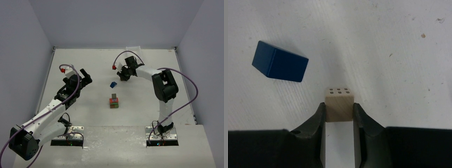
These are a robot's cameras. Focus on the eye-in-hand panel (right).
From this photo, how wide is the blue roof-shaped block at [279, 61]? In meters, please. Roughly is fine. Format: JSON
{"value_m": 0.03}

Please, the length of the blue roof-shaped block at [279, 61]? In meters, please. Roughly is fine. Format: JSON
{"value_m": 0.06}

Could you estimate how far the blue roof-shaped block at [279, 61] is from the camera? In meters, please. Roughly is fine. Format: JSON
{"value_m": 0.13}

